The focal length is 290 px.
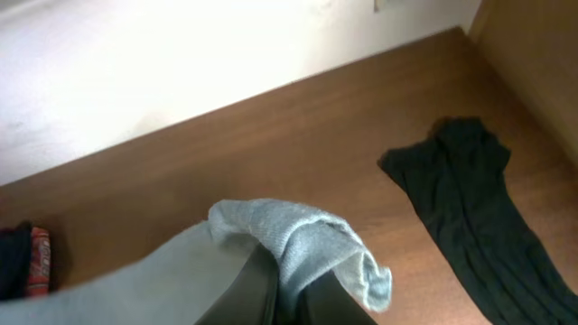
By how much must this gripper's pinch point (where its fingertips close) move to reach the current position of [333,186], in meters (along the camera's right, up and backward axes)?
(0.102, -0.018, -0.536)

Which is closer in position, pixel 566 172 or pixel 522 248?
pixel 522 248

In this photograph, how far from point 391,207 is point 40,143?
865 mm

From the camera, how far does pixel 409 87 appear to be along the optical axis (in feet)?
2.299

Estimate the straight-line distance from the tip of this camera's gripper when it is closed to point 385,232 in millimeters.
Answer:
520

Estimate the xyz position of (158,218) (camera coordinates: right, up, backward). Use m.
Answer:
(-0.300, -0.135, -0.686)

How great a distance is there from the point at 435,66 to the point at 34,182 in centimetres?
112.1

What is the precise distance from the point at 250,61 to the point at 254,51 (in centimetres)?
3.0

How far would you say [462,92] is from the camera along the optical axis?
0.665 meters

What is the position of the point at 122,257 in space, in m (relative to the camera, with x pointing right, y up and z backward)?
(-0.372, -0.218, -0.660)

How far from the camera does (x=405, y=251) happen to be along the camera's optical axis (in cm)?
54.4

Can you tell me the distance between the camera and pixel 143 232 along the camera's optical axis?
0.678 m

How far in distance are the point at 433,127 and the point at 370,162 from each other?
0.161 m

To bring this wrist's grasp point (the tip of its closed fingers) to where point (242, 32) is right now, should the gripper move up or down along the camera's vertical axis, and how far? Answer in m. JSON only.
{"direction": "up", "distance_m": 0.307}

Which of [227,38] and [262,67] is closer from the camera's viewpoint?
[227,38]

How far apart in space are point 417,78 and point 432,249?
16.01 inches

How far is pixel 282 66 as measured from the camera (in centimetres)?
72.4

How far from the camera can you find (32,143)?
73.5 cm

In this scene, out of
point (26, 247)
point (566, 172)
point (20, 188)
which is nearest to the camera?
point (566, 172)

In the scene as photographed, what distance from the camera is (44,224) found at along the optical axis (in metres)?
0.748

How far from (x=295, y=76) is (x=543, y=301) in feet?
2.166

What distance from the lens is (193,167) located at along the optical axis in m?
0.729

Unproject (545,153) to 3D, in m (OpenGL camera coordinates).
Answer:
(0.506, 0.015, -0.567)

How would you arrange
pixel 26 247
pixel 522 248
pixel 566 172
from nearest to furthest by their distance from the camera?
pixel 522 248 → pixel 566 172 → pixel 26 247

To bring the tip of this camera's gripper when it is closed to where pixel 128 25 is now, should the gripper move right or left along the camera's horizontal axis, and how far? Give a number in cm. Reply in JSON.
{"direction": "left", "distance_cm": 29.4}

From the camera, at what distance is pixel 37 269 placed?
65.7 cm

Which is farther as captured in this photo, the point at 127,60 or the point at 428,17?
the point at 428,17
